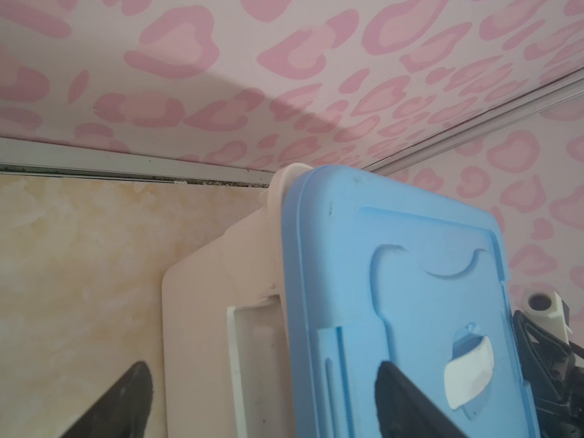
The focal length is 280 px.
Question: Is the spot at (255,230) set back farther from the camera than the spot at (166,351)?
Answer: no

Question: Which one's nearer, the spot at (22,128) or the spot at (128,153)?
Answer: spot at (22,128)

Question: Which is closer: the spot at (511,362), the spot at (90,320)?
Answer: spot at (90,320)

